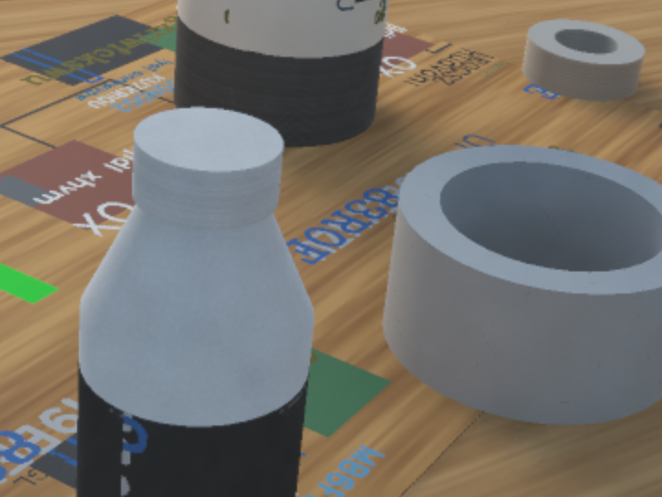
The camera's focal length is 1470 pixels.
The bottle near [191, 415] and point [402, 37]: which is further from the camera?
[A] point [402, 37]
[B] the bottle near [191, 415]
A
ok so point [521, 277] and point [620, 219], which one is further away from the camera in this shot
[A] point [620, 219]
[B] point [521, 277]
A
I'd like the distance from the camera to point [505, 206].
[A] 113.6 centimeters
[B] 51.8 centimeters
B
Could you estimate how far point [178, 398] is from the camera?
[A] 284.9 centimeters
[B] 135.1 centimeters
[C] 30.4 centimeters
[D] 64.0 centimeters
C
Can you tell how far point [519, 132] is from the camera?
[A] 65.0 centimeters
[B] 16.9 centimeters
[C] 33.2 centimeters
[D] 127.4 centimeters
A
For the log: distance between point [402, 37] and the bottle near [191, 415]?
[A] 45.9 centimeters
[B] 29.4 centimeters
A
